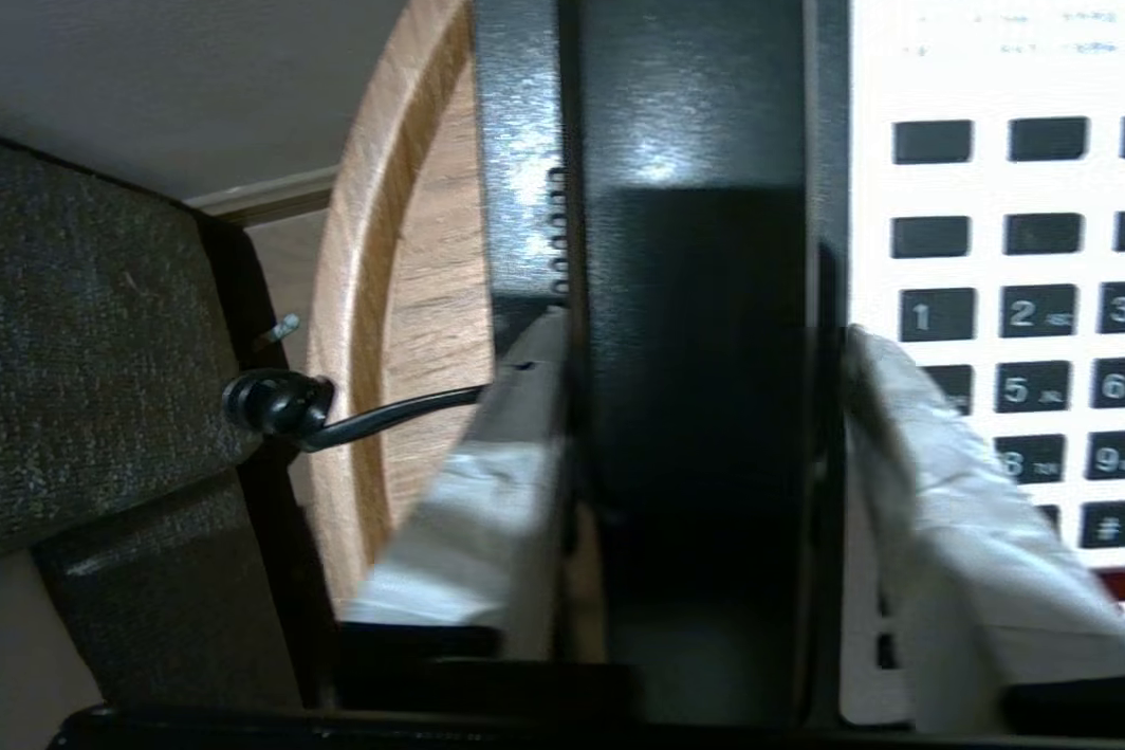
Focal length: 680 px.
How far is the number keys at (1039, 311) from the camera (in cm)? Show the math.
True size ≈ 1.5 cm
Edge pixels: (1001, 311), (1075, 311)
Apparent size = 1075 - 1001 = 74 px
Depth = focal length · true size / apparent size = 680 · 1.5 / 74 = 13.8 cm
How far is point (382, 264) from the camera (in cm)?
16.9
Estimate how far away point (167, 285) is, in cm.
56.3
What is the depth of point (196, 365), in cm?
57.2
